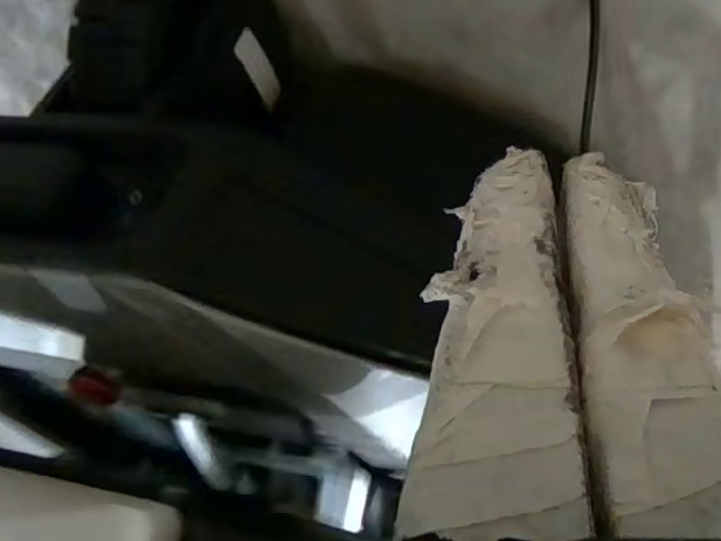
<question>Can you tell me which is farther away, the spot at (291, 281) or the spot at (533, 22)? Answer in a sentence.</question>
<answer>That's the spot at (533, 22).</answer>
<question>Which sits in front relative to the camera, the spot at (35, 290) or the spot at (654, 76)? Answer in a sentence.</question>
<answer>The spot at (35, 290) is the nearer one.</answer>
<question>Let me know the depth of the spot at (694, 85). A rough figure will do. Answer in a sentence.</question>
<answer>It's 42 centimetres away.</answer>
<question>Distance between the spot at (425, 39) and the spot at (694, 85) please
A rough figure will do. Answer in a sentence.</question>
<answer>It comes to 17 centimetres.</answer>
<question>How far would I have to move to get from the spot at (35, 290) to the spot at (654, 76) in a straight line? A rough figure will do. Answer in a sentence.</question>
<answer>The distance is about 35 centimetres.</answer>
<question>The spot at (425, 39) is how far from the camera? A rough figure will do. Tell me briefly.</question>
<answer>Estimated at 47 centimetres.</answer>
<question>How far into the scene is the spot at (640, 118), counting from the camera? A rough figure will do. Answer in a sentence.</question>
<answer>I'd estimate 46 centimetres.</answer>
